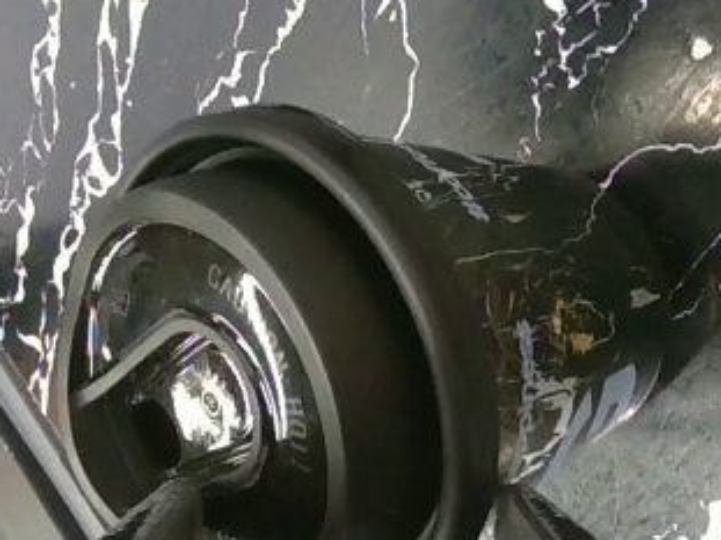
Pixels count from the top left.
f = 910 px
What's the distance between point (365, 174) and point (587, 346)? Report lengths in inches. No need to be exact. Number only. 2
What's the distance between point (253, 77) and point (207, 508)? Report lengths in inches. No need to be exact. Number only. 7
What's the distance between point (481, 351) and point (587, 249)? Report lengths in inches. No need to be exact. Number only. 2
